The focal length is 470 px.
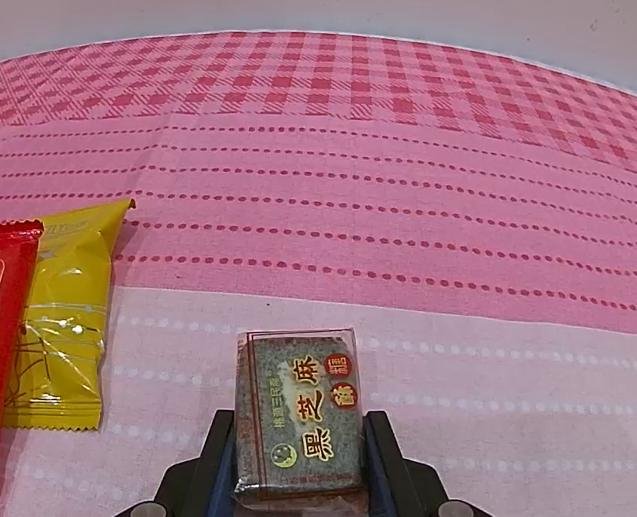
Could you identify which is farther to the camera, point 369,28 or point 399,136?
point 369,28

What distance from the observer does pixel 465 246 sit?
7.23 inches

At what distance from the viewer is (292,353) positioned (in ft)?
0.379

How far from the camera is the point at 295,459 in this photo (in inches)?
3.86

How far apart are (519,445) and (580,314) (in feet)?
0.216

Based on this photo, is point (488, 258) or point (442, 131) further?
point (442, 131)

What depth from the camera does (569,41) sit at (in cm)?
34.9

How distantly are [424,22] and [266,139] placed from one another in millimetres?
226

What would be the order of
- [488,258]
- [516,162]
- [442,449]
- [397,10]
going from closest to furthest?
[442,449] < [488,258] < [516,162] < [397,10]

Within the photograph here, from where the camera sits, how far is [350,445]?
3.99 inches

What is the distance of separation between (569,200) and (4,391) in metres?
0.255

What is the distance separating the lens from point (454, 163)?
8.95 inches

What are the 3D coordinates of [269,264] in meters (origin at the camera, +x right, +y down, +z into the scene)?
(-0.018, 0.002, 0.172)

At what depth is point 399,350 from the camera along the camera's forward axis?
0.146m

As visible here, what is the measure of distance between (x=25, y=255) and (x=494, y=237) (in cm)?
18.1

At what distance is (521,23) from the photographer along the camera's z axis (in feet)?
1.140

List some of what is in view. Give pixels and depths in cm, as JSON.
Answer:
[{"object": "black sesame bar", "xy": [301, 412], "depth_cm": 10.6}]

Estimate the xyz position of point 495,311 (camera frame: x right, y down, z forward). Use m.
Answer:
(0.065, 0.018, 0.160)
